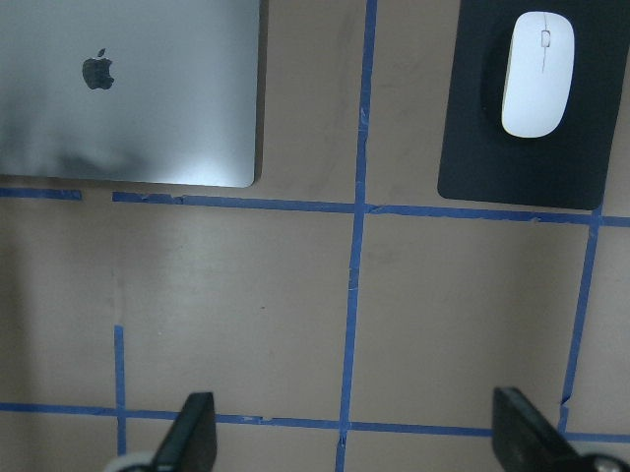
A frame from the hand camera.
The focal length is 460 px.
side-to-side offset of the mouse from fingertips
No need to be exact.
Roughly 19 centimeters to the right.
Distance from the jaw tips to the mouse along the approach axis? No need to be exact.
28 centimeters from the fingertips.
